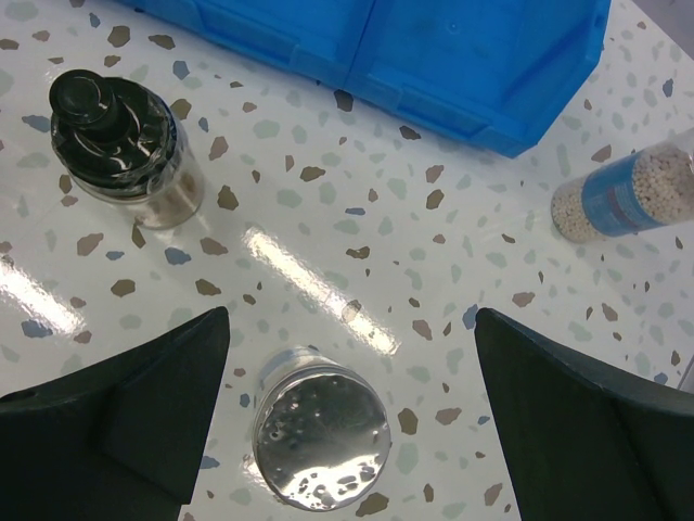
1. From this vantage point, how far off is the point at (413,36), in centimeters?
That's 37.3 centimeters.
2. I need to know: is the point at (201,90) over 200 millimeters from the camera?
Yes.
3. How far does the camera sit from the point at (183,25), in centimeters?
It's roughly 30.9 centimeters from the lens.
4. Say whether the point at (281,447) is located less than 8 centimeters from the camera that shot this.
No.
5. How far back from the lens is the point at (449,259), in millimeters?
About 360 millimeters from the camera.
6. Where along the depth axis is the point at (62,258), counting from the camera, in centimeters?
I'd say 29.5 centimeters.
